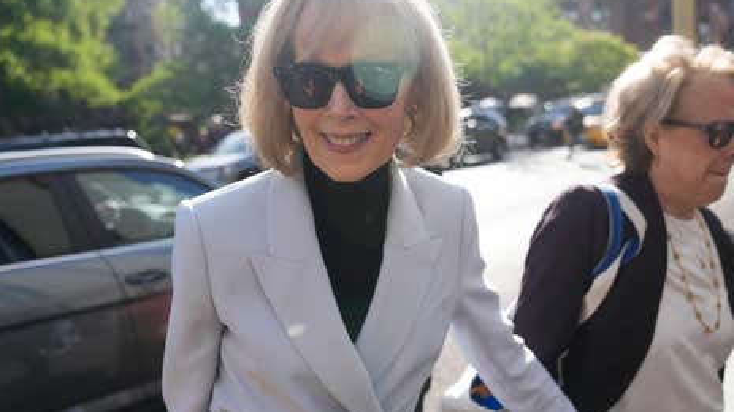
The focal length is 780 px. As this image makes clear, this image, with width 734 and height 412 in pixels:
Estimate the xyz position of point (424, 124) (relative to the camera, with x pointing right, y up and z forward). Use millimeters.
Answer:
(123, 175, 1683)

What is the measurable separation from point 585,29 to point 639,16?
3273cm

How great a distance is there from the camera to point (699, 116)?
2015 millimetres

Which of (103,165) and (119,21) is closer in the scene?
(103,165)

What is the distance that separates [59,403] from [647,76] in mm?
2803

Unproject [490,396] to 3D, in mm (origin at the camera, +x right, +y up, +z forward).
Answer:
(298, -460, 1868)

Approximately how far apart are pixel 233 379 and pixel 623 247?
98 cm

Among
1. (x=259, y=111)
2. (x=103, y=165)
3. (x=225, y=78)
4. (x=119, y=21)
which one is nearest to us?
(x=259, y=111)

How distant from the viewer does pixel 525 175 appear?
19168 millimetres

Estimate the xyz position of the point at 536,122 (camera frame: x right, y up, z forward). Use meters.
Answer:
(6.62, 3.24, 30.59)

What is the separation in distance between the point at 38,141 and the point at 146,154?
5.06m

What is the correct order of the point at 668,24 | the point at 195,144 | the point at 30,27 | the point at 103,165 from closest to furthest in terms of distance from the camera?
the point at 103,165 → the point at 668,24 → the point at 30,27 → the point at 195,144

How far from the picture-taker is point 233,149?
556 inches

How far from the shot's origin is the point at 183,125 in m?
38.0

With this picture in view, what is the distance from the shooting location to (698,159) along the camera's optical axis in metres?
2.01

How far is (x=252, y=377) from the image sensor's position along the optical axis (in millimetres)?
1420

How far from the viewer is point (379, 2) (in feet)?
4.79

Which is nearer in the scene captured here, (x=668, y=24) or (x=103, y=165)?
(x=103, y=165)

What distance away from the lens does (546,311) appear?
1835mm

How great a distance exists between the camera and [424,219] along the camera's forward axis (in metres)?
1.59

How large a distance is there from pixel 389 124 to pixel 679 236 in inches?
36.0

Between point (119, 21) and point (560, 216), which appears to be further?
point (119, 21)

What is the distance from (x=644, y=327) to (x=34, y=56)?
30.7m
